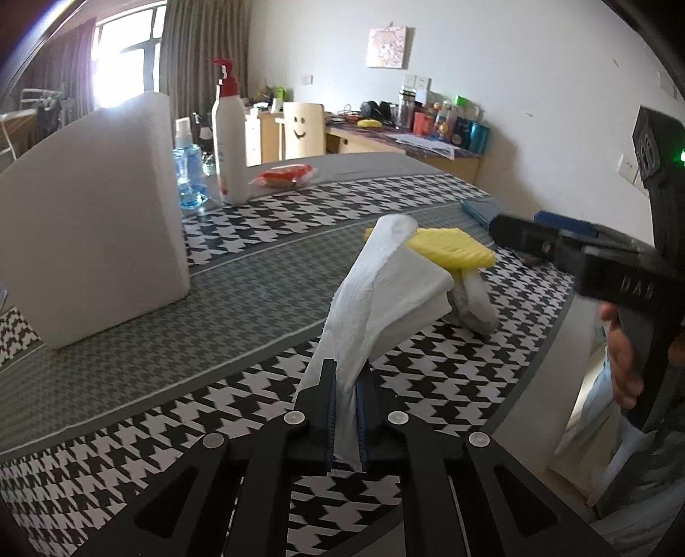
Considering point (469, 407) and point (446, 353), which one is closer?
point (469, 407)

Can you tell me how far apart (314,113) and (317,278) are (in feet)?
3.222

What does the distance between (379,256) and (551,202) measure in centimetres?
113.6

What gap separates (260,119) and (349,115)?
2.031 feet

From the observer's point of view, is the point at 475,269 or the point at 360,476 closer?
the point at 360,476

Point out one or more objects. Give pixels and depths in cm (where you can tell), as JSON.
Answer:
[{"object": "blue spray bottle", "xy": [189, 172], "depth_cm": 27.3}, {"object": "yellow foam net", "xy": [450, 251]}, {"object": "white pump bottle", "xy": [229, 142], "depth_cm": 24.8}, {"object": "houndstooth tablecloth", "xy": [240, 240], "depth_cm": 25.1}, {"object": "crumpled white tissue", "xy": [368, 300], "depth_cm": 11.0}, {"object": "red packet", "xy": [285, 175], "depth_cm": 34.5}]

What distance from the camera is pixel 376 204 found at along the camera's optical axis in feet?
1.111

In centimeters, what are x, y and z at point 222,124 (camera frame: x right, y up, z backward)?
(-14.0, 20.2, -23.3)

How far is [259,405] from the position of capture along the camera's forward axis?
0.136 m

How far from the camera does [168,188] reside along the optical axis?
14.5cm

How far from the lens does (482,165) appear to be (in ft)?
3.190

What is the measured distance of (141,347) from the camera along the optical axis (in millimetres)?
149

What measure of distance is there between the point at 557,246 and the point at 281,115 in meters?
1.847

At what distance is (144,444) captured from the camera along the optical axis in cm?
10.3

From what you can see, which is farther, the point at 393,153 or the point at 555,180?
the point at 555,180

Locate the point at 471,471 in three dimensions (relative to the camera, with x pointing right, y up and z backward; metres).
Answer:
(0.033, -0.044, -0.051)

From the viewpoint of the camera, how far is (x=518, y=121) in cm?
73.1

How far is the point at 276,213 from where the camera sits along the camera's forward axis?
300 mm
